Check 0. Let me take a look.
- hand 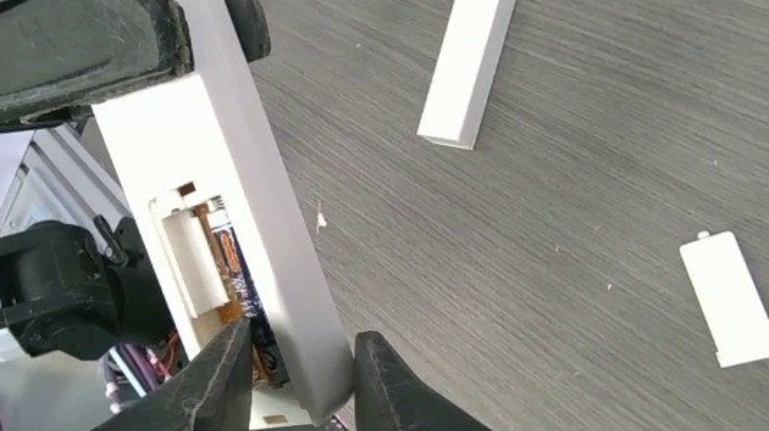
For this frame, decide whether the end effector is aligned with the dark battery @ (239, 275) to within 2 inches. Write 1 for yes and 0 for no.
1

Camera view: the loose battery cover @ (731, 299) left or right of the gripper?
right

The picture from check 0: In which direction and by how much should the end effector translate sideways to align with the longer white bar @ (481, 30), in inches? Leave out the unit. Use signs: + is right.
+3.9

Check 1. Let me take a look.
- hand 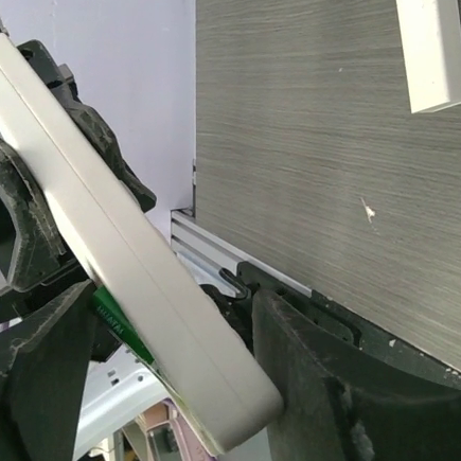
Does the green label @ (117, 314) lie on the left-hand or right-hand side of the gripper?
left

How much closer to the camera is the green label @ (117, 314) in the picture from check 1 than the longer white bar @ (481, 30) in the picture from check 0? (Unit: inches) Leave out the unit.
9.4

